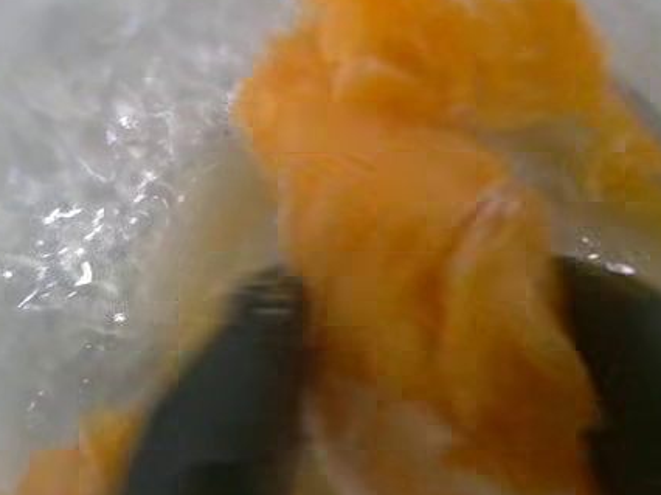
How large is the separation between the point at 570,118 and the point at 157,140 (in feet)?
0.254

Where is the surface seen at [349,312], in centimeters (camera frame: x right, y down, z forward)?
(0.3, 0.9, 8.3)

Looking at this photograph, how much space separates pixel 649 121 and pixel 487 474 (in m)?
0.073

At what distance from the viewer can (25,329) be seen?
0.122m

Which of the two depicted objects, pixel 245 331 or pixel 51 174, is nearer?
pixel 245 331

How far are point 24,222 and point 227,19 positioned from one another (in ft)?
0.185

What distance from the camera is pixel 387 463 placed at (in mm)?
82

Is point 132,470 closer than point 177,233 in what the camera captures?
Yes

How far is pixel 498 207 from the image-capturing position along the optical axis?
0.276 feet

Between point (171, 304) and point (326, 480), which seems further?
point (171, 304)

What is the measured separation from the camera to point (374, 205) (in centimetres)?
8.5

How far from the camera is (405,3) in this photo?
0.092m

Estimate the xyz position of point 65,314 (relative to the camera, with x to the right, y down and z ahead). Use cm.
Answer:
(-5.0, 1.3, 12.1)

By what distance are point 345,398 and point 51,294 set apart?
2.70 inches

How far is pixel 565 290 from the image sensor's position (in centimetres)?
8.5

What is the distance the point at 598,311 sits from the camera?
0.244 ft

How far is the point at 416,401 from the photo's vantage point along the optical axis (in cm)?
7.9

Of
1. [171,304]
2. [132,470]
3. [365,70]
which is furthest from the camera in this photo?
[171,304]

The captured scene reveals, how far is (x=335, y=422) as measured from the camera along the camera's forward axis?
0.085 m

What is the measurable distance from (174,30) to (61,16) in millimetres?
24

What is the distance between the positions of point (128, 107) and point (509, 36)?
2.93 inches

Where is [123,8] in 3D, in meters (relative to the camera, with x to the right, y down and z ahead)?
(-0.042, -0.049, 0.126)

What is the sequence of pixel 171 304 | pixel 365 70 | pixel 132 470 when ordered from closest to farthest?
pixel 132 470
pixel 365 70
pixel 171 304
